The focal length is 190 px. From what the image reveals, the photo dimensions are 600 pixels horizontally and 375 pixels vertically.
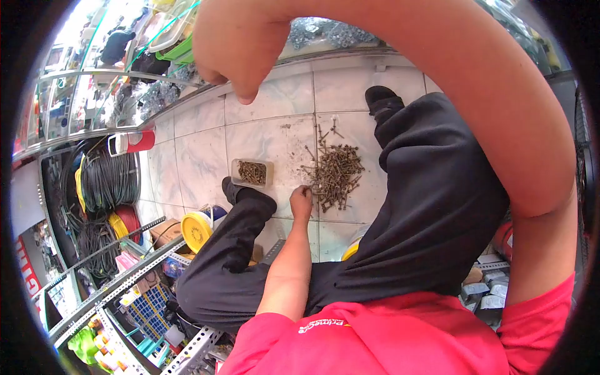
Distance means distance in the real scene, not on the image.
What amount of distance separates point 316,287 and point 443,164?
36.9 centimetres

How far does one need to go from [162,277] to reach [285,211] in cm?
66.9

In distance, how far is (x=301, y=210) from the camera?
1.953ft

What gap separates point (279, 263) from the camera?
0.39 meters

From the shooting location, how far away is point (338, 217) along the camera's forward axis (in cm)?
70.6

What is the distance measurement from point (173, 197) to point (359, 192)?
3.496 ft

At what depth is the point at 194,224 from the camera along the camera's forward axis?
2.381 feet

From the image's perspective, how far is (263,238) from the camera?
88.0 centimetres

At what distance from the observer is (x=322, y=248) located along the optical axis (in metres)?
0.76

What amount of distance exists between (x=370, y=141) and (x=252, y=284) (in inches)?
21.61

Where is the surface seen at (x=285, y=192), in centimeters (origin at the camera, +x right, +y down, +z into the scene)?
(-7.9, 0.9, 74.3)

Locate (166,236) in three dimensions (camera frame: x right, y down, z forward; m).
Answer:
(-0.758, 0.251, 0.819)

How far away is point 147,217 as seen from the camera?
1.18m

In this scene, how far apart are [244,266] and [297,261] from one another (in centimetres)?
14.9

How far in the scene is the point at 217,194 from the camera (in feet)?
2.81

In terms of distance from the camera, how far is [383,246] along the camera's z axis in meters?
0.25

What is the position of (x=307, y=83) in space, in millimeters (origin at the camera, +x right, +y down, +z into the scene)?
(5, -388, 616)

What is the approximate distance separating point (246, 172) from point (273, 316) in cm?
57.9
